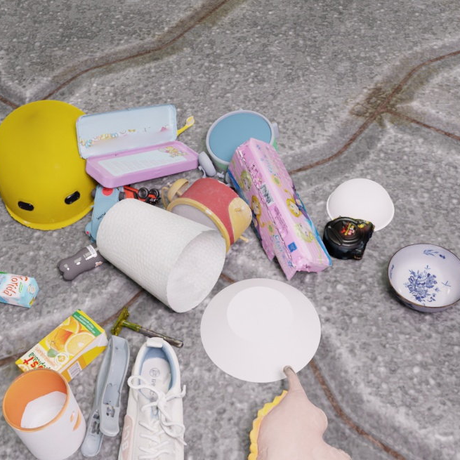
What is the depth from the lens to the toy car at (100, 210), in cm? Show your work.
Edge pixels: (121, 186), (87, 236)
Real size across the view ≈ 9.8 cm
Size in the image = √((121 - 87)² + (236 - 186)²) = 60 px
Focal length ≈ 640 px
Distance = focal length × real size / size in the image = 640 × 9.8 / 60 = 104.5 cm
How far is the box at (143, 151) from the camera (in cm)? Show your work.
Edge pixels: (86, 172), (193, 150)
Real size across the view ≈ 19.0 cm
Size in the image = √((193 - 86)² + (172 - 150)²) = 109 px
Distance = focal length × real size / size in the image = 640 × 19.0 / 109 = 111.6 cm
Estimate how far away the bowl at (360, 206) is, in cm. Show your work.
Edge pixels: (326, 204), (394, 205)
Real size across the view ≈ 11.2 cm
Size in the image = √((394 - 326)² + (205 - 204)²) = 68 px
Distance = focal length × real size / size in the image = 640 × 11.2 / 68 = 105.4 cm
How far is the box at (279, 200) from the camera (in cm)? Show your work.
Edge pixels: (248, 139), (317, 272)
Real size across the view ≈ 23.6 cm
Size in the image = √((317 - 248)² + (272 - 139)²) = 150 px
Distance = focal length × real size / size in the image = 640 × 23.6 / 150 = 100.7 cm
